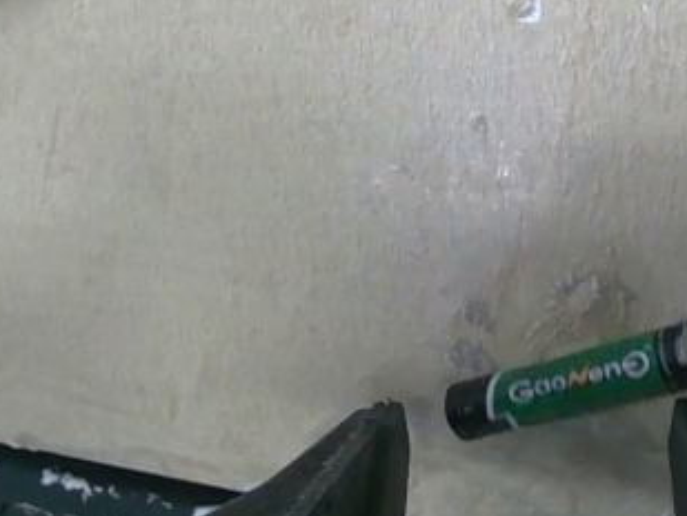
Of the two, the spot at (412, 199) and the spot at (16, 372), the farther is the spot at (16, 372).
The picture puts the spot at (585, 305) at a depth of 5.8 in.
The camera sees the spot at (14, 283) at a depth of 8.3 in.
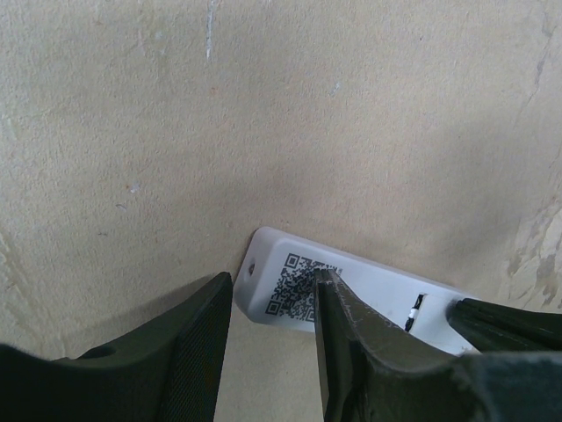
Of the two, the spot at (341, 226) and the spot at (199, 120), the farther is the spot at (341, 226).
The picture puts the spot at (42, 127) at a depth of 4.7 in.
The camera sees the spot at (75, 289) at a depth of 5.2 in.
